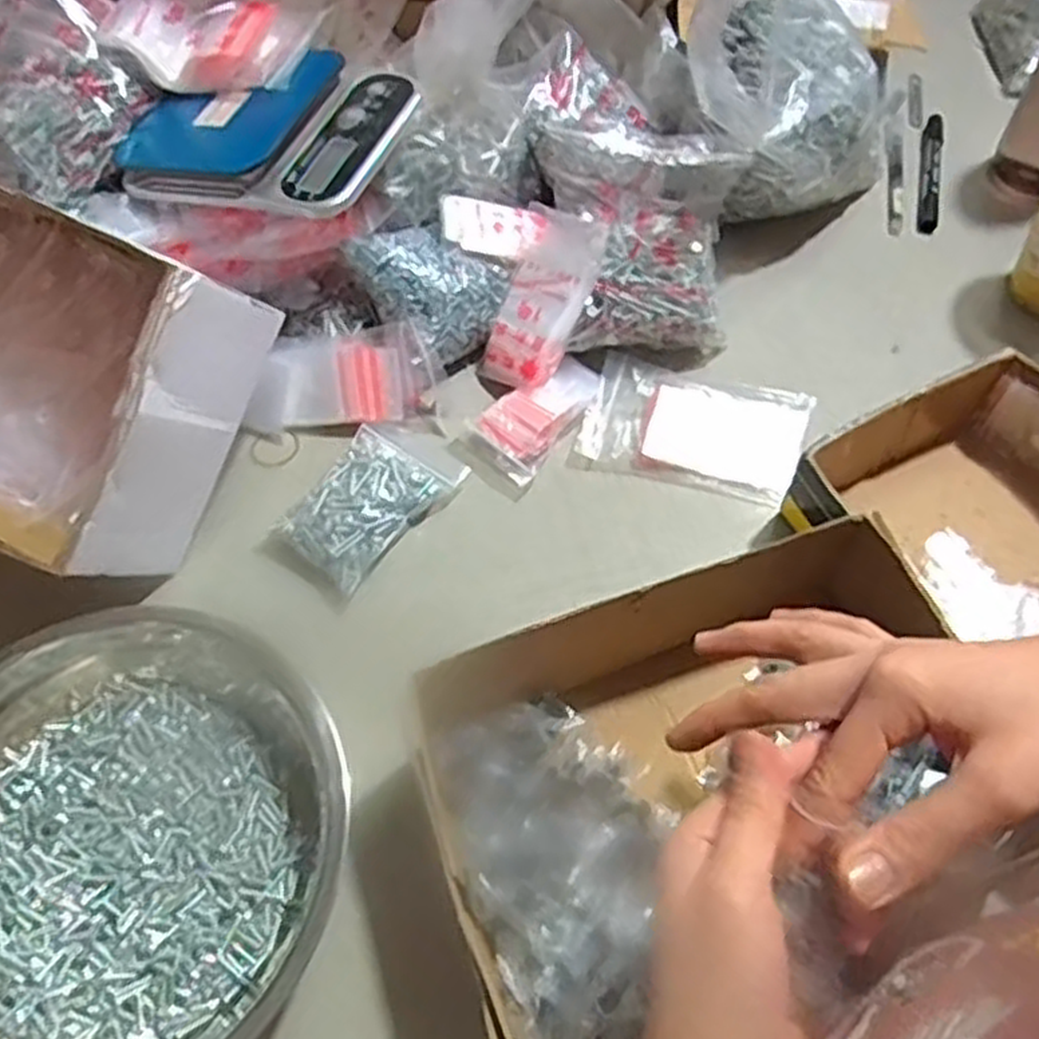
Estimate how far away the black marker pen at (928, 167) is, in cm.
76.8
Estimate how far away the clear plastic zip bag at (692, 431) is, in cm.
63.1
